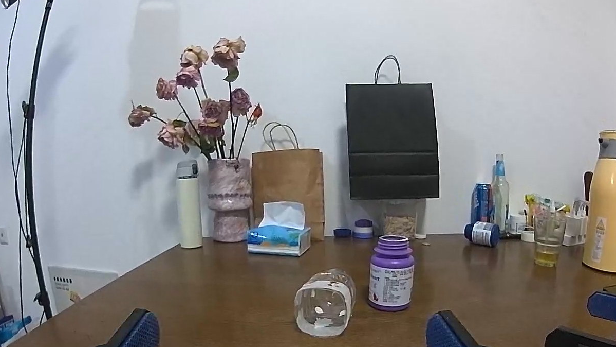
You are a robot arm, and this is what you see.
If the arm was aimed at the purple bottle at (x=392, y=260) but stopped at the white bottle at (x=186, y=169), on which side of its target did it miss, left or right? Left.
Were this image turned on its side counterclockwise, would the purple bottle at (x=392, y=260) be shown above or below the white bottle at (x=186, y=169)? Above.
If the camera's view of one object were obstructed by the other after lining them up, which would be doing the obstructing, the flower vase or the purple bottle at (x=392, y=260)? The purple bottle.
